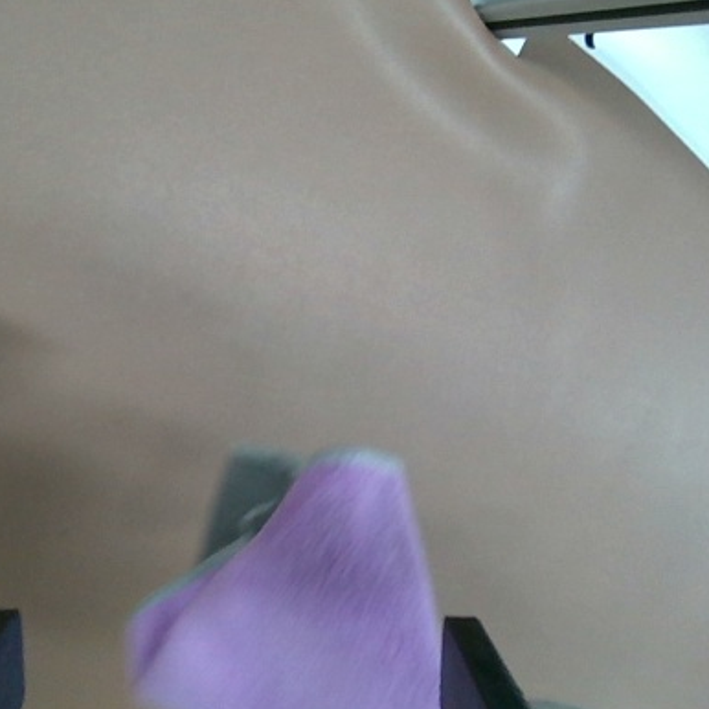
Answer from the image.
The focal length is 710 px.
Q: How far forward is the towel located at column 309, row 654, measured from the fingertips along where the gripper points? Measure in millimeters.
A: 50
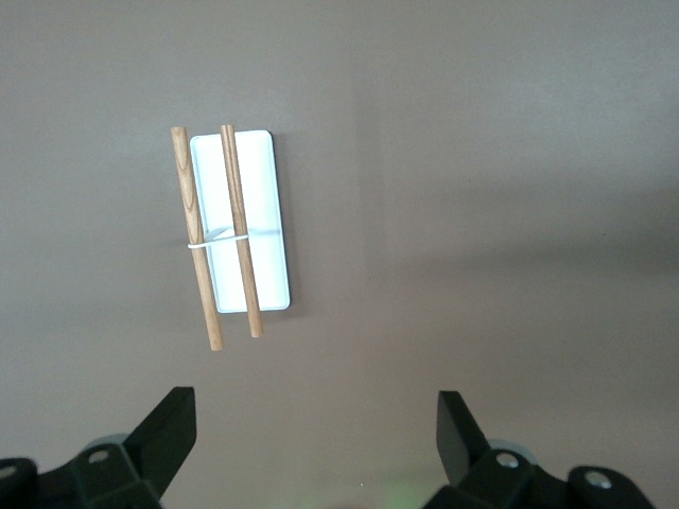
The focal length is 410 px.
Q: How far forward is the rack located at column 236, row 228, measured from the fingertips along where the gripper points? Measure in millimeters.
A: 292
